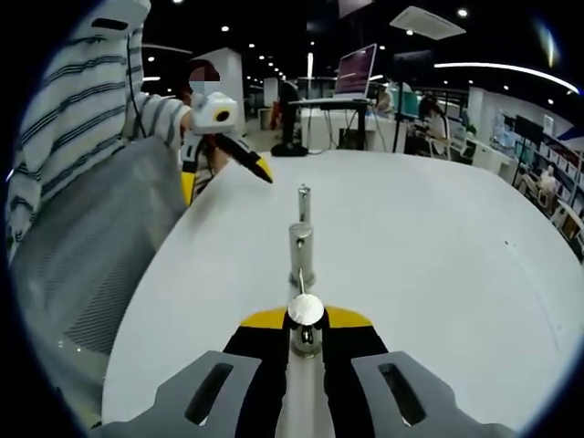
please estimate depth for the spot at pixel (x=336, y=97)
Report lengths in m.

0.780 m.

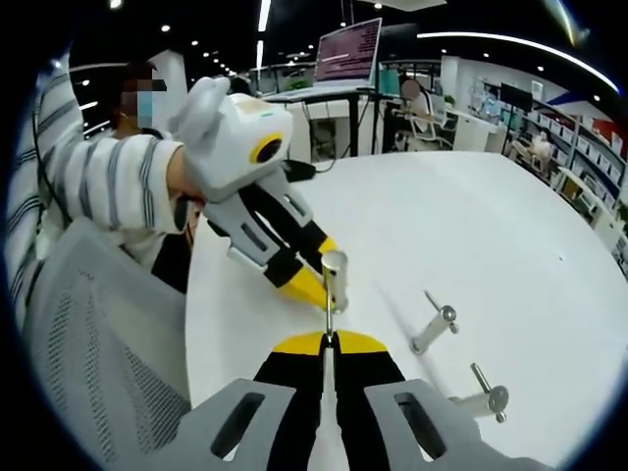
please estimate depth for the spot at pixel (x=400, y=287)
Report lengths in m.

0.205 m.

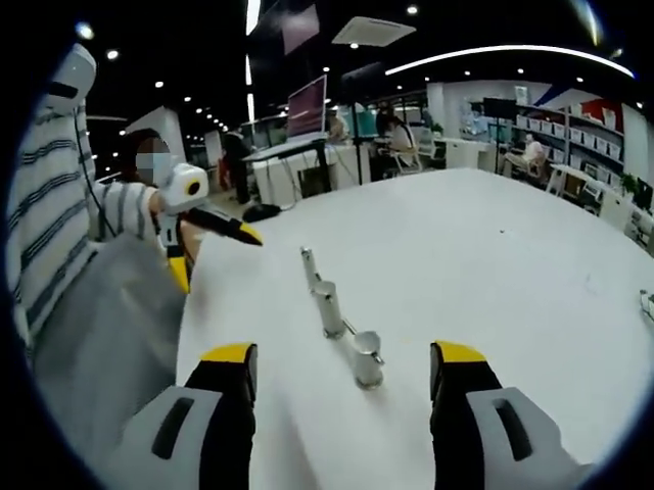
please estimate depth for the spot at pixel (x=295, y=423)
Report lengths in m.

0.138 m.

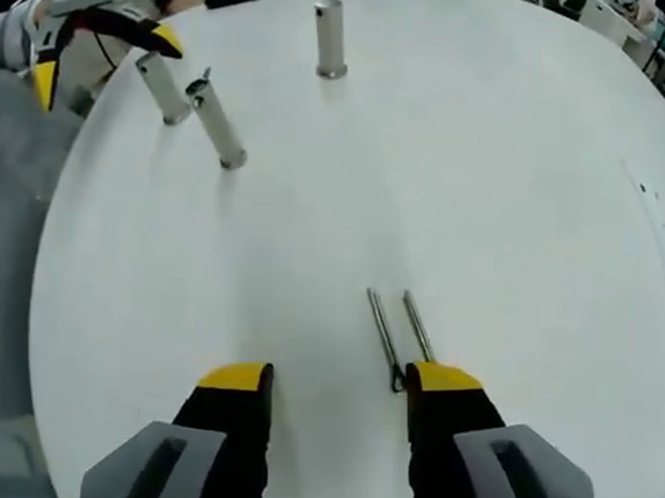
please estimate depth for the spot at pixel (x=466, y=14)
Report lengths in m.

0.263 m.

